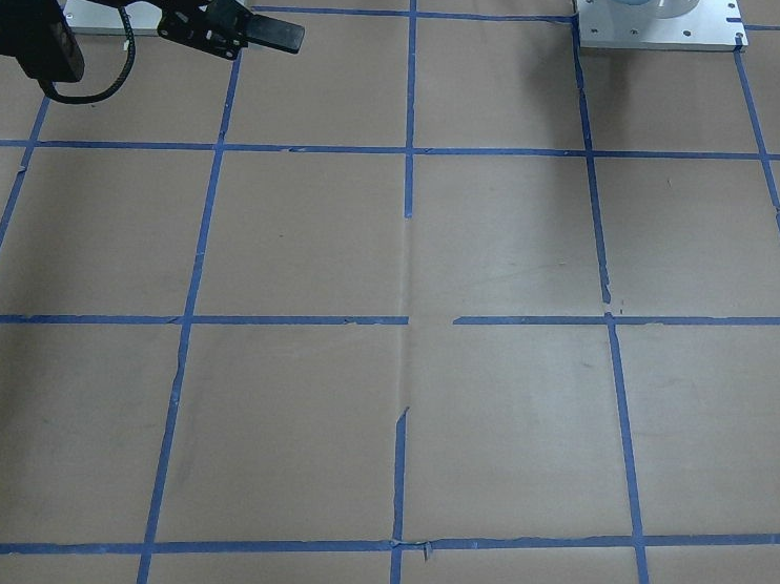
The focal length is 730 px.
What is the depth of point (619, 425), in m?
0.803
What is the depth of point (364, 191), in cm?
93.9
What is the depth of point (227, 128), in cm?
97.6
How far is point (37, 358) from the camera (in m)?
0.809
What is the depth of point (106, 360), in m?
0.815
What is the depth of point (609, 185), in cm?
95.5
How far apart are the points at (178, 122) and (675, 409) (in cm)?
72.3
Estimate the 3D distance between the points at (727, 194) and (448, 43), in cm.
44.5
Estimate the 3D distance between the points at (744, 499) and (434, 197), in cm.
49.1
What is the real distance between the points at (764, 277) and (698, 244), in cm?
8.8
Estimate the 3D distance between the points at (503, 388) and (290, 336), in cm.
24.8
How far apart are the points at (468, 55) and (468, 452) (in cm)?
55.4
